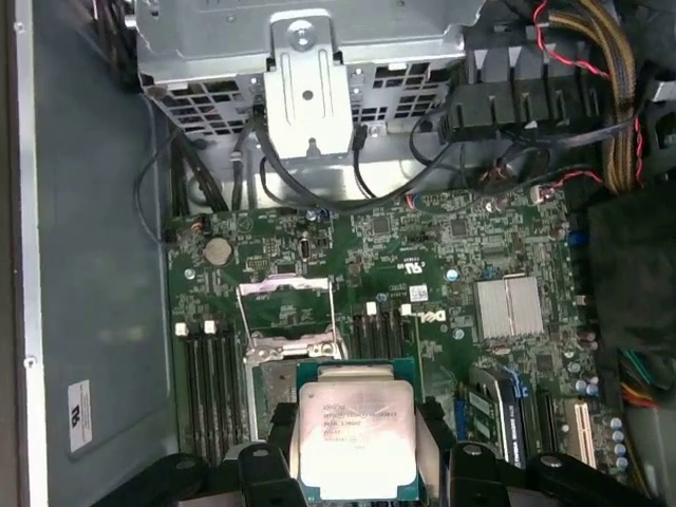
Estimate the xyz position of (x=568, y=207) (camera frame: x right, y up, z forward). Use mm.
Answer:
(176, 38, 313)

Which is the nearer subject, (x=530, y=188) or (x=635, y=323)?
(x=635, y=323)

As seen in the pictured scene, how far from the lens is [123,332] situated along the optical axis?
0.25m

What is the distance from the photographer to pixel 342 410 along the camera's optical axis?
153mm

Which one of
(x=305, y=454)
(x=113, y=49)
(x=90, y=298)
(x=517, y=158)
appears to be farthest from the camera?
(x=517, y=158)

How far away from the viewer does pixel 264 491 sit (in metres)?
0.09

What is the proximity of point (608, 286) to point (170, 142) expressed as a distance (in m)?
0.34

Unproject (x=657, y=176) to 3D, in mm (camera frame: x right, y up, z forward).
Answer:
(188, 48, 242)

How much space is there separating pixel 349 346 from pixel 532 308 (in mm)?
135

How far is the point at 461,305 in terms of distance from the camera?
31.1 cm

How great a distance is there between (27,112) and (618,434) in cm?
40.2

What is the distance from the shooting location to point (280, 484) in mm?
94

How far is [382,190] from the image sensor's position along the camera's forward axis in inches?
13.05

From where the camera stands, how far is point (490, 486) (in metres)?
0.09

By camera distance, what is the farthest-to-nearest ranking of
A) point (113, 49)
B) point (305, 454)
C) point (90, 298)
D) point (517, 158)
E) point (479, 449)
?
point (517, 158) > point (113, 49) > point (90, 298) > point (305, 454) > point (479, 449)

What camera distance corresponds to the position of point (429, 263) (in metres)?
0.31

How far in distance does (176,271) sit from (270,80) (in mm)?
157

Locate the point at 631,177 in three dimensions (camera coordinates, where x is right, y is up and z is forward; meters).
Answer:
(0.180, 0.049, 0.252)

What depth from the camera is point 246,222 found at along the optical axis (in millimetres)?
317

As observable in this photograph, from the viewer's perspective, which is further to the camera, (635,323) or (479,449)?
(635,323)

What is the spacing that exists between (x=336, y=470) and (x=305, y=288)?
172 millimetres

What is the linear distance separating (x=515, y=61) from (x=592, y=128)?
6.2cm
